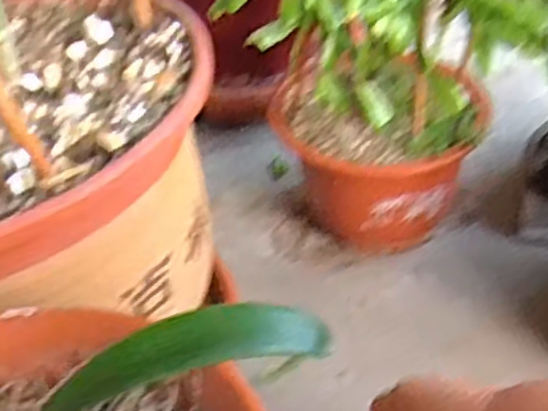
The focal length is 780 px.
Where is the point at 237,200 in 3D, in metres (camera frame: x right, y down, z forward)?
(-0.046, -0.007, 1.050)

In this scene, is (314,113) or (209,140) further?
(209,140)

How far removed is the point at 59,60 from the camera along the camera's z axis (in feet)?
2.20

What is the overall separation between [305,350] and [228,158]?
0.83 metres

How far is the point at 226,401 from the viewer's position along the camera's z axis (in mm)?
442

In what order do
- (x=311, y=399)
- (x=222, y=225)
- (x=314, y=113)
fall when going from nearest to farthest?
(x=311, y=399)
(x=314, y=113)
(x=222, y=225)

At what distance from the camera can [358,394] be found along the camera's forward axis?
0.80 m

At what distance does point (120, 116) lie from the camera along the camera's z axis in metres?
0.56

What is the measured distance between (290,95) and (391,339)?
1.017ft

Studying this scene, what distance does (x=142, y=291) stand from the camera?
613mm

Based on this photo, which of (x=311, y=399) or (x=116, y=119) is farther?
(x=311, y=399)

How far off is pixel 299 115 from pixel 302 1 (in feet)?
0.72

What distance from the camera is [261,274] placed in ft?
3.12

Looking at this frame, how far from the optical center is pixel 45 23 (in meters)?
0.73

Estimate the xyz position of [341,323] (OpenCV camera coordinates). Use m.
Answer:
(0.079, 0.137, 0.894)

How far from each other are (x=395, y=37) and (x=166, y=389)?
0.40 meters

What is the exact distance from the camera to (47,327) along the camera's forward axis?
509 millimetres

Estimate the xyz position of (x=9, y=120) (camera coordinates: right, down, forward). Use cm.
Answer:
(-15.0, -4.9, 47.4)

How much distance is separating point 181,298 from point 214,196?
0.39 meters

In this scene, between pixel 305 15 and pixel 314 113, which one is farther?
pixel 314 113

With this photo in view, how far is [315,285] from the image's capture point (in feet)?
3.12

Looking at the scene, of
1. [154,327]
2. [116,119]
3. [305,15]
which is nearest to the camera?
[154,327]

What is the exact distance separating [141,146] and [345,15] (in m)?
0.27
